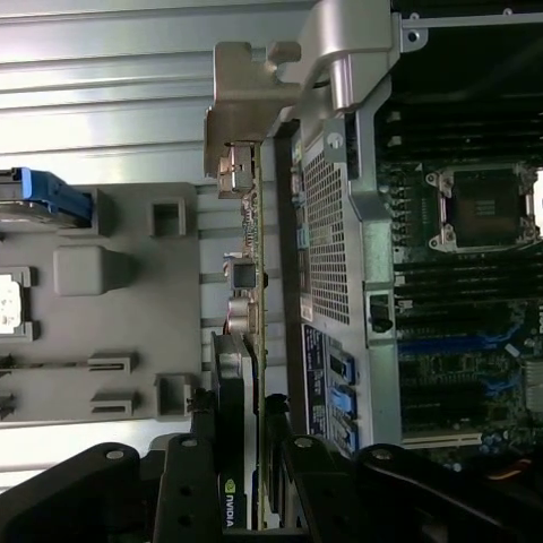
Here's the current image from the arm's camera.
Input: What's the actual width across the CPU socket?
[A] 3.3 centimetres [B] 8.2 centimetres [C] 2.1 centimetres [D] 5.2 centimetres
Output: B
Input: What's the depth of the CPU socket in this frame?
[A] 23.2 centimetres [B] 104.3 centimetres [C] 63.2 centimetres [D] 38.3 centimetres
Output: D
